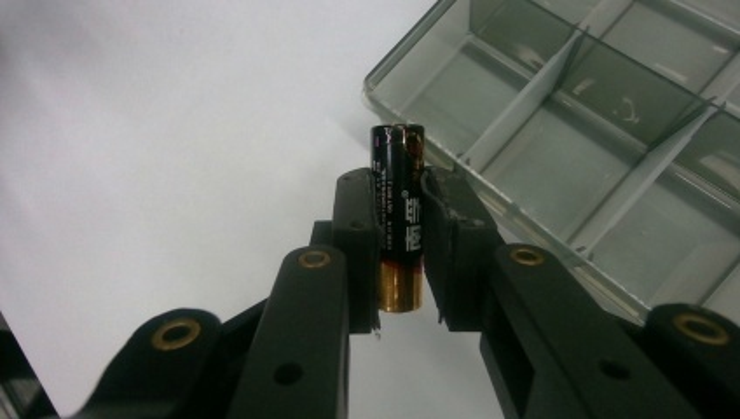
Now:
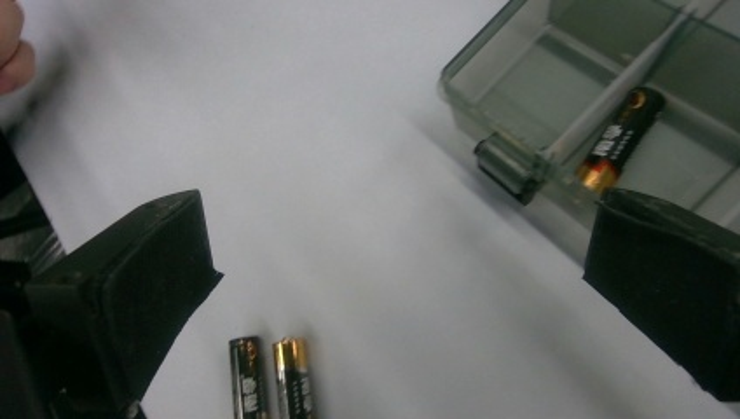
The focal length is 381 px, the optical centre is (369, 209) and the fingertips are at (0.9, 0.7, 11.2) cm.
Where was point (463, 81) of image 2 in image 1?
[389, 88]
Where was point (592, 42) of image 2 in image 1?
[509, 52]
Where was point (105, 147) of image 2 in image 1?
[21, 159]
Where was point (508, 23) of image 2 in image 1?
[429, 34]
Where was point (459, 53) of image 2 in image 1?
[384, 59]
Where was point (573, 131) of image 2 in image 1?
[488, 136]
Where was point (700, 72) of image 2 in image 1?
[597, 82]
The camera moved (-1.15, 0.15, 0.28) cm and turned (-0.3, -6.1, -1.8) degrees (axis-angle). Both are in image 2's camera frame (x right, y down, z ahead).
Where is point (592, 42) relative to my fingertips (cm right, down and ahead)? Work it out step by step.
Same point in image 1: (509, 52)
Lens distortion: small
Corrected for the turn = (509, 52) rotated by (0.3, 6.1, 1.8) degrees = (563, 47)
Parallax in x = 563 - 592 = -29 px
Pixels from centre = 563 - 369 = 194 px
Depth = (focal length * move right - pixels from centre * move ahead) / parallax = (381 * (-1.15) - 194 * 0.28) / (-29) = (-438.15 - 54.32) / (-29) = -492.47 / (-29) = 17.0 cm
Right of the camera ≈ 10.1 cm
Down from the camera ≈ -7.5 cm
From the fingertips = (right, down, depth) - fingertips = (10.1, -7.5, 17.0) - (0.9, 0.7, 11.2) = (9.2, -8.2, 5.8) cm
If I closed now, would that point be between the fingertips? no
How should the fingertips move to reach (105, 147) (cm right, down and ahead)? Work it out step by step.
Same point in image 1: (21, 159)
Lens distortion: small
Corrected for the turn = (21, 159) rotated by (0.3, 6.1, 1.8) degrees = (90, 152)
Parallax in x = 90 - 105 = -15 px
Pixels from centre = 90 - 369 = -279 px
Depth = (focal length * move right - pixels from centre * move ahead) / parallax = (381 * (-1.15) - (-279) * 0.28) / (-15) = (-438.15 - (-78.12)) / (-15) = -360.03 / (-15) = 24.0 cm
Right of the camera ≈ -16.8 cm
Down from the camera ≈ -3.9 cm
From the fingertips = (right, down, depth) - fingertips = (-16.8, -3.9, 24.0) - (0.9, 0.7, 11.2) = (-17.7, -4.6, 12.8) cm
If I closed now, would that point be between the fingertips? no
